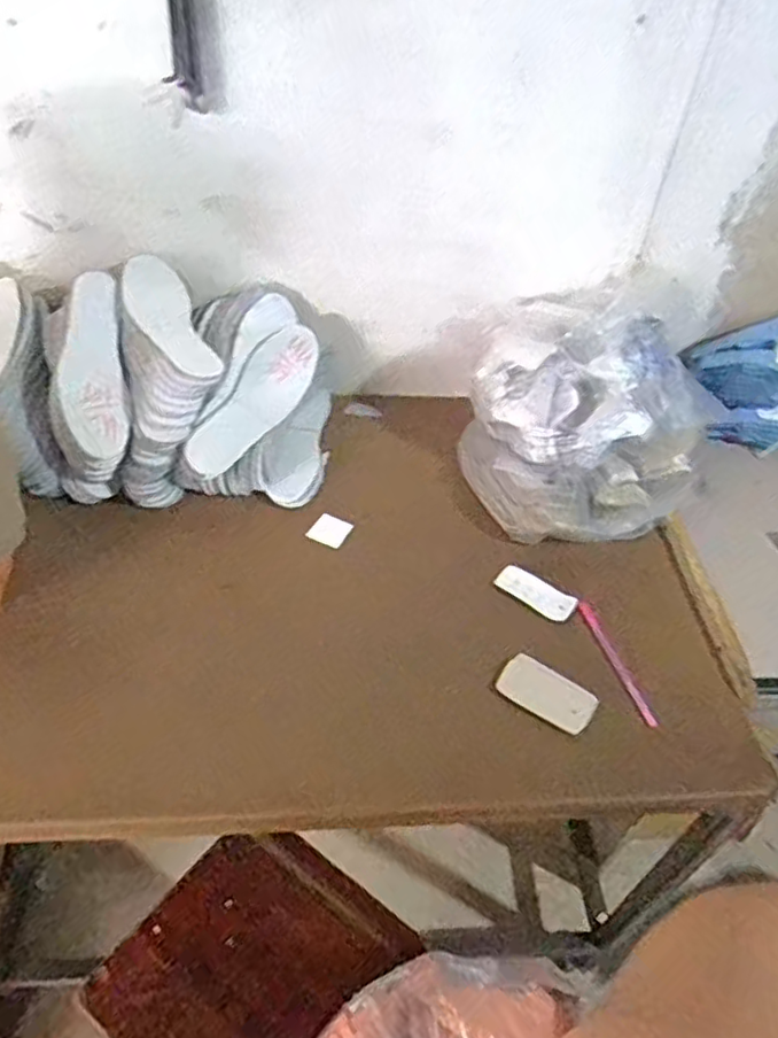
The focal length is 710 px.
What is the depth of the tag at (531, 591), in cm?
95.5
